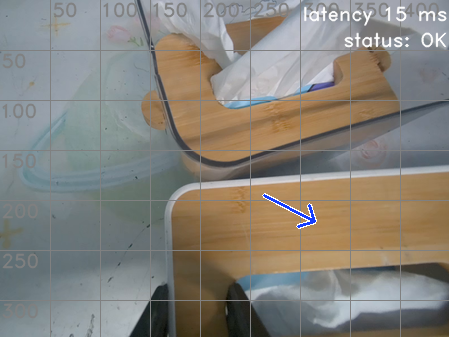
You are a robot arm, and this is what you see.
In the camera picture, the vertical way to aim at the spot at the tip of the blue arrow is up.
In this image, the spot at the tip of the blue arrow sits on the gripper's right.
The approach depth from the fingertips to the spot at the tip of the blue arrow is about 1.4 centimetres.
